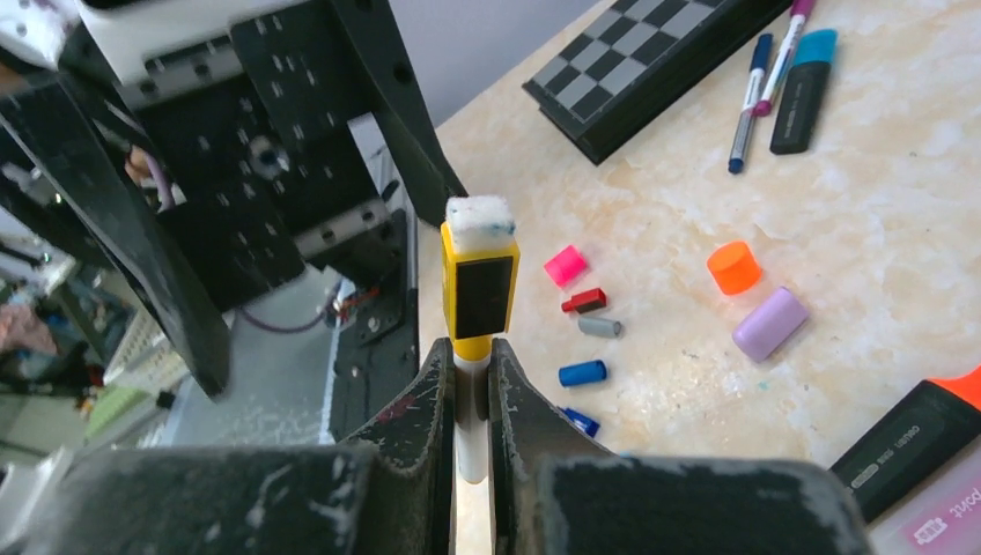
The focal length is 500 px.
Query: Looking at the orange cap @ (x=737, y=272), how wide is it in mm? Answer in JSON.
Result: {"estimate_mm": 26}
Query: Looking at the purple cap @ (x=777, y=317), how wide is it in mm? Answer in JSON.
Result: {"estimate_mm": 23}
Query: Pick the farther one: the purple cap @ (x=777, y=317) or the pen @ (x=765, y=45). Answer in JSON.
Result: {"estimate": "pen"}
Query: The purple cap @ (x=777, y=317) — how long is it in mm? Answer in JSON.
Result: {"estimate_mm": 40}
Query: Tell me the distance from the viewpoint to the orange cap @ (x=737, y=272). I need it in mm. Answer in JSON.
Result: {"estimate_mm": 304}
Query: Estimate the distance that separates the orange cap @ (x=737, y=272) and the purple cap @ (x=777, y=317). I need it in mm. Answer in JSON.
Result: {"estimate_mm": 38}
